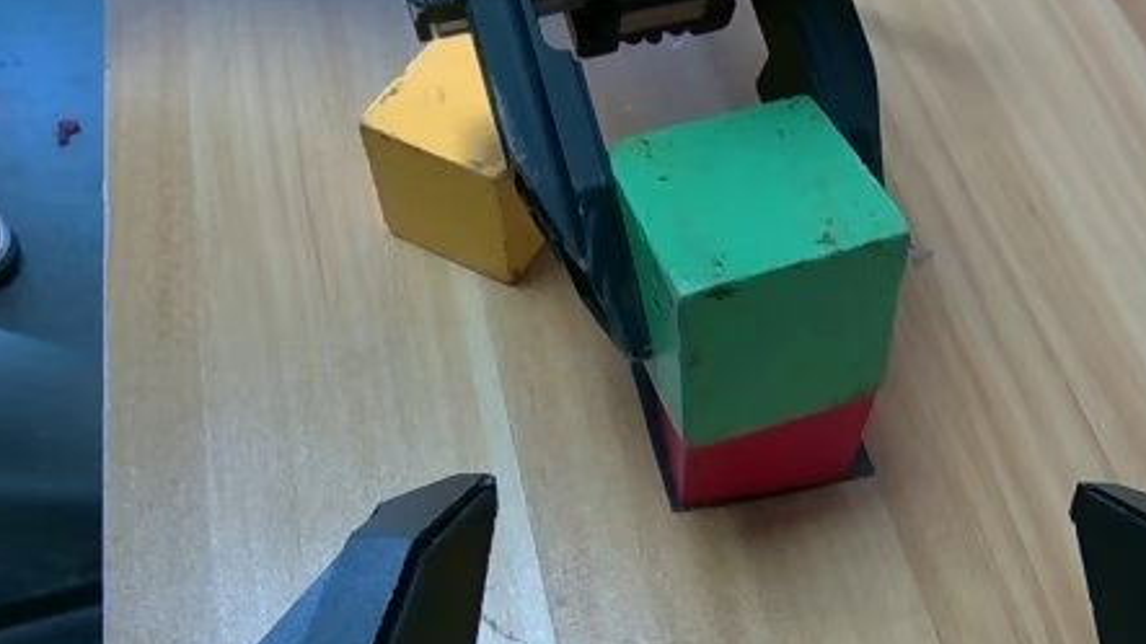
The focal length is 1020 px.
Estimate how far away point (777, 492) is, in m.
0.236
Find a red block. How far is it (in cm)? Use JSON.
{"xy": [808, 451], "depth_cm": 22.1}
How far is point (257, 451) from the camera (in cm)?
23.5
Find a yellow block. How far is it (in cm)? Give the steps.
Position in the image: (441, 174)
Endpoints: (407, 71), (478, 271)
Size in the image = √((478 − 407)² + (271 − 71)²) = 212 px
True size ≈ 5.0 cm
Depth = focal length × true size ÷ size in the image = 1020 × 5.0 ÷ 212 = 24.1 cm
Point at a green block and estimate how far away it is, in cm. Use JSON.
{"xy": [769, 244], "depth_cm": 16.0}
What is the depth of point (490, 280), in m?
0.262
